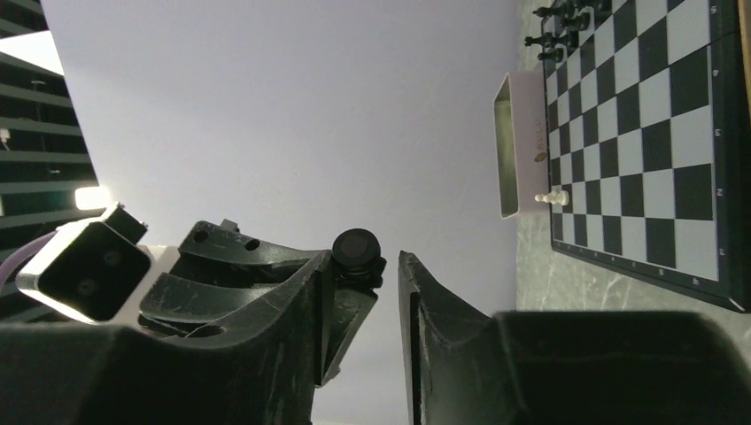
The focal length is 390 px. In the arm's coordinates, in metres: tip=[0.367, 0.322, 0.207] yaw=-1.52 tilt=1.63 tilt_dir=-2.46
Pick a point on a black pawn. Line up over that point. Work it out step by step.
Black pawn: at (553, 55)
Spot straight below the gripper: (376, 258)
Error right in the picture ≈ 0.265 m
Error up in the picture ≈ -0.203 m (measured in the arm's xy plane; from this camera angle, the point appears above the landing spot)
Picture right, in the arm's axes = (cos(yaw), sin(yaw)) = (cos(-1.52), sin(-1.52)) = (0.051, -0.999)
Picture up, in the arm's axes = (-sin(yaw), cos(yaw)) = (0.999, 0.051)
Move = error right × picture right + error up × picture up = 0.265 × (0.051, -0.999) + (-0.203) × (0.999, 0.051) = (-0.189, -0.275) m
Target = tip + move = (0.367, 0.322) + (-0.189, -0.275) = (0.178, 0.047) m
Distance to move = √((-0.189)² + (-0.275)²) = 0.334 m
Lined up already (within 0.02 m)? 0.334 ≥ 0.02, so no
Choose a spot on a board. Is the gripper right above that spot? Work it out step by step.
Board: at (647, 111)
Spot straight below the gripper: (376, 258)
Error right in the picture ≈ 0.125 m
Error up in the picture ≈ -0.094 m (measured in the arm's xy plane; from this camera angle, the point appears above the landing spot)
Picture right, in the arm's axes = (cos(yaw), sin(yaw)) = (cos(-1.52), sin(-1.52)) = (0.051, -0.999)
Picture up, in the arm's axes = (-sin(yaw), cos(yaw)) = (0.999, 0.051)
Move = error right × picture right + error up × picture up = 0.125 × (0.051, -0.999) + (-0.094) × (0.999, 0.051) = (-0.088, -0.130) m
Target = tip + move = (0.367, 0.322) + (-0.088, -0.130) = (0.279, 0.192) m
Distance to move = √((-0.088)² + (-0.130)²) = 0.157 m
Lined up (within 0.02 m)? 0.157 ≥ 0.02, so no
